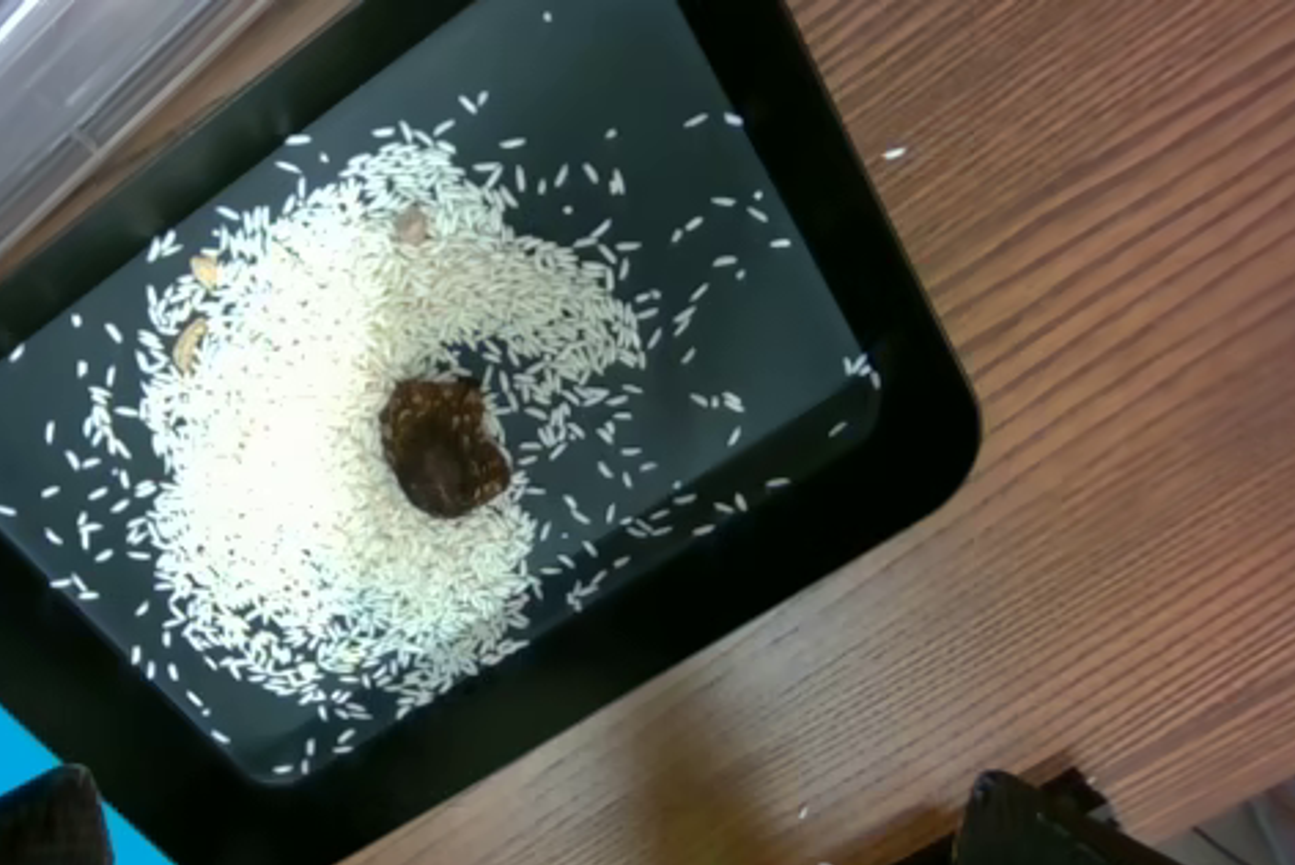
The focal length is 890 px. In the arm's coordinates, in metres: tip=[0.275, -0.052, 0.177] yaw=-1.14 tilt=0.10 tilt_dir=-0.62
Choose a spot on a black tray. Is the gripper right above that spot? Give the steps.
Black tray: pixel (251, 827)
Spot straight below the gripper: (475, 381)
Offset right in the image ≈ -0.079 m
Offset up in the image ≈ -0.150 m
Image right, in the arm's axes = (cos(yaw), sin(yaw)) = (cos(-1.14), sin(-1.14)) = (0.418, -0.909)
Image up, in the arm's axes = (-sin(yaw), cos(yaw)) = (0.909, 0.418)
Move = offset right * image right + offset up * image up = -0.079 * (0.418, -0.909) + (-0.150) * (0.909, 0.418) = (-0.169, 0.009) m
Goal = tip + move = (0.275, -0.052) + (-0.169, 0.009) = (0.106, -0.043) m
Distance to move = sqrt((-0.169)^2 + 0.009^2) = 0.169 m
Lined up (within 0.02 m)? 0.169 >= 0.02, so no
